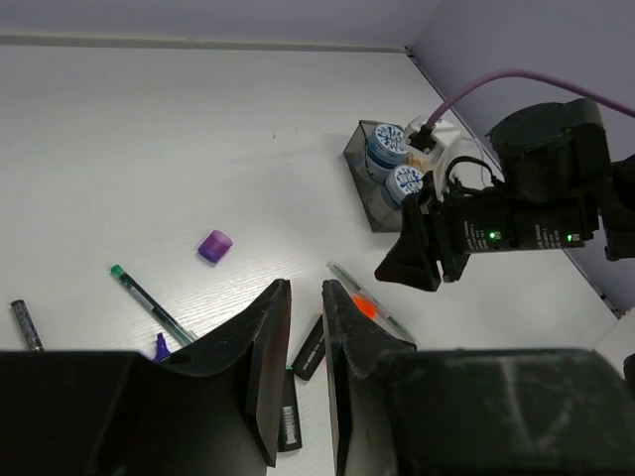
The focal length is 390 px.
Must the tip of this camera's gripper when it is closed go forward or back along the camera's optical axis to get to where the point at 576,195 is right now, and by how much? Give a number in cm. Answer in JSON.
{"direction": "forward", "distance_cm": 14.5}

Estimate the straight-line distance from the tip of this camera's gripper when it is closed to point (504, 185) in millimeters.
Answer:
247

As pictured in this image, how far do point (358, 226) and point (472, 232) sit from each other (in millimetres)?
214

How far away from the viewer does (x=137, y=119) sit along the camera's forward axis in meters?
0.485

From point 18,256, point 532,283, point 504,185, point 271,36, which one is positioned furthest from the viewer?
point 271,36

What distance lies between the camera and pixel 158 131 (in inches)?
19.20

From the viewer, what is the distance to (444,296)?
0.544m

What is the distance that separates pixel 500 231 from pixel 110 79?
0.502 metres

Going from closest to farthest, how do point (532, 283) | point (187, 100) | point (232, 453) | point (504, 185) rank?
point (232, 453) → point (504, 185) → point (187, 100) → point (532, 283)

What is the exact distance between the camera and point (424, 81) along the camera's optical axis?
844 mm

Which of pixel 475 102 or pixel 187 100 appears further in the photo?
pixel 475 102

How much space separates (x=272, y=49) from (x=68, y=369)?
748 millimetres

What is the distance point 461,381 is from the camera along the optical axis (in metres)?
0.033

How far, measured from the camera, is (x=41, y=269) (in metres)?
0.355

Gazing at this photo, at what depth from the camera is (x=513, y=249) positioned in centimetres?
33.9

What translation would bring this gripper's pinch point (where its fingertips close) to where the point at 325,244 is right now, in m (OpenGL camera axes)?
(0.013, 0.015, -0.356)

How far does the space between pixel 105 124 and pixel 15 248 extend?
18.4 cm

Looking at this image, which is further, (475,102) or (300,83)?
(475,102)

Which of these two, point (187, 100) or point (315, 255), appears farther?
point (187, 100)

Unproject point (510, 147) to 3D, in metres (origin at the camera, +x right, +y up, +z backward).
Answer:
(0.140, 0.071, -0.285)

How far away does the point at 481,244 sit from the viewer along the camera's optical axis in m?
0.350

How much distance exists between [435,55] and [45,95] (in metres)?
0.777

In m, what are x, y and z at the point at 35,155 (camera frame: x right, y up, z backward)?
(-0.302, 0.094, -0.407)

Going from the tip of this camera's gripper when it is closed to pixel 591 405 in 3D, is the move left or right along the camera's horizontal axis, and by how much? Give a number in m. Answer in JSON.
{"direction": "right", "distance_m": 0.028}

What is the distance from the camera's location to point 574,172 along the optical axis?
0.284m

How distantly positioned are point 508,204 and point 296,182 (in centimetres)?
29.0

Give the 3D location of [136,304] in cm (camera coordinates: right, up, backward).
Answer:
(-17.8, -5.9, -37.3)
